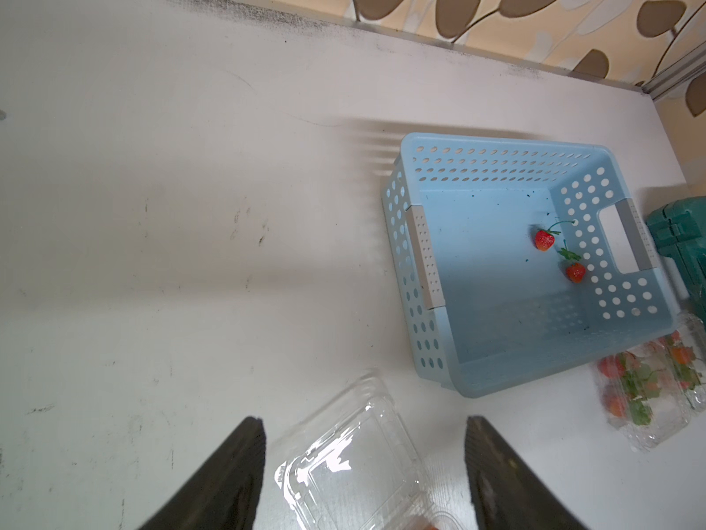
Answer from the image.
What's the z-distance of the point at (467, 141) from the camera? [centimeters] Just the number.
28.9
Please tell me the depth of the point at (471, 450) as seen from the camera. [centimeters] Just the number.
8.9
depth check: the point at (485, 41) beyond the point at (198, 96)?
Yep
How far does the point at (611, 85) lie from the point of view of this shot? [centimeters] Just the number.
57.2
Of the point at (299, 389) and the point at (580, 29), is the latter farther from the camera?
Yep
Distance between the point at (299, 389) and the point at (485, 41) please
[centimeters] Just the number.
55.3
